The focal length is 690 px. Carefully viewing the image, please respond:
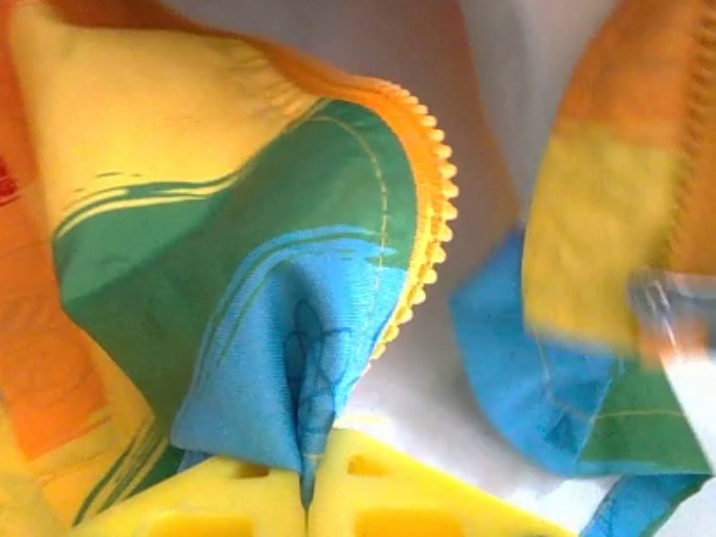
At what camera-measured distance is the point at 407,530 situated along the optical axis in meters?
0.075

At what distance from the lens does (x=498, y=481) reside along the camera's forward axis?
24.3 centimetres

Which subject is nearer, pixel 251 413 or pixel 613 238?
pixel 251 413

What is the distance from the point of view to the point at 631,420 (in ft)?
0.873

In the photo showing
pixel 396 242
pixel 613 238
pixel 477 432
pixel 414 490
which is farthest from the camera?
pixel 477 432

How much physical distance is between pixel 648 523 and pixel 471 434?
0.293 ft

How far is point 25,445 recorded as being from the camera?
0.529 feet

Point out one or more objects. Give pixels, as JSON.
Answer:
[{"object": "jacket", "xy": [263, 251]}]

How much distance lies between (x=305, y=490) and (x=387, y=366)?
153 mm

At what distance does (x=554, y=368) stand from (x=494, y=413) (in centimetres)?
2.7

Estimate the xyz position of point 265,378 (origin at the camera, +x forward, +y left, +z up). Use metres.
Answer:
(0.083, 0.011, -0.013)

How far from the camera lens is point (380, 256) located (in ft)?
0.318

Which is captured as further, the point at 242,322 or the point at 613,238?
the point at 613,238

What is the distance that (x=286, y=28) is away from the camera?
22.2cm

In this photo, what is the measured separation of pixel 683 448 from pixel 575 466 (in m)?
0.052

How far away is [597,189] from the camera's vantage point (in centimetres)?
15.3

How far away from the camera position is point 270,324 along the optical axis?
8.6 cm

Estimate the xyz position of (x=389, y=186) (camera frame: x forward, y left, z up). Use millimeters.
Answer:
(100, -4, 12)
